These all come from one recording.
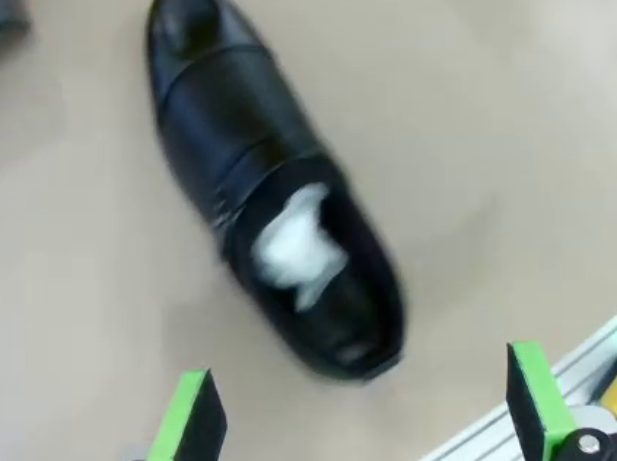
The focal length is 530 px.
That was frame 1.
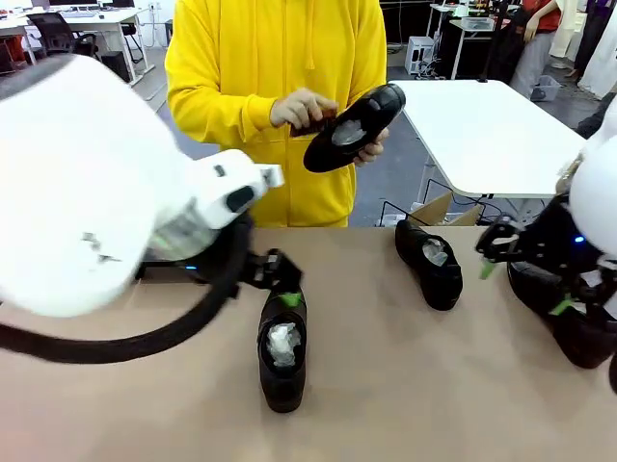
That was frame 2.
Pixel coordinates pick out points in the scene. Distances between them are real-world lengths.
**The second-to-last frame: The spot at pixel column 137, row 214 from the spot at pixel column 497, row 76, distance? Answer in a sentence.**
My estimate is 27.9 centimeters.

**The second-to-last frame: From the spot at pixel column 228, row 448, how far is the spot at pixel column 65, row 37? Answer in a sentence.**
That's roughly 31.0 centimeters.

